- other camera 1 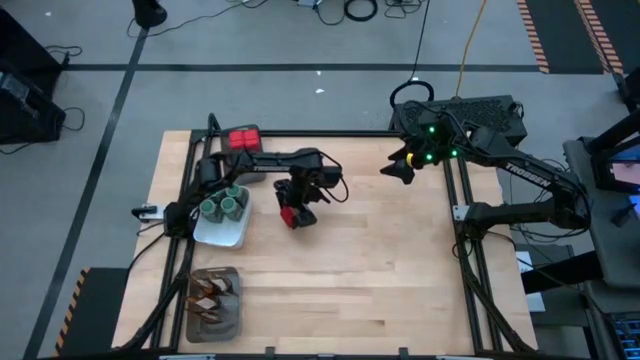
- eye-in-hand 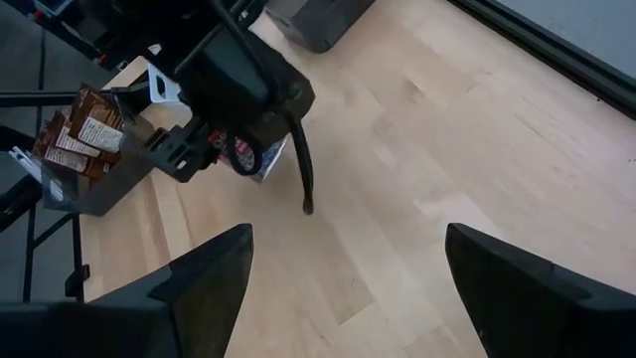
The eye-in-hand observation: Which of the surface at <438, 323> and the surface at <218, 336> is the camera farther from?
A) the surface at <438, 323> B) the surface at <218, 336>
A
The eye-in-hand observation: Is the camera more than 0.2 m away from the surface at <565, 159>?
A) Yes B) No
A
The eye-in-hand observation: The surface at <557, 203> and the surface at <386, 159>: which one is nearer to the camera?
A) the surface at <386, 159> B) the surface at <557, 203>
B
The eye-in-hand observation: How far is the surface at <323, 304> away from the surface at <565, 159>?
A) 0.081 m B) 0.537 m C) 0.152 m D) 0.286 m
D
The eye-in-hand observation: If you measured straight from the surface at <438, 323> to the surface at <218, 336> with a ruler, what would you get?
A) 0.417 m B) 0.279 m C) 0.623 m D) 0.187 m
B
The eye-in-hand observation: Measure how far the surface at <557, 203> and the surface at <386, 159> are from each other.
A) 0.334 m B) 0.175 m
B
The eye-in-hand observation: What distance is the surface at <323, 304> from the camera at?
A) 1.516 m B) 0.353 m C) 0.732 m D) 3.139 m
B
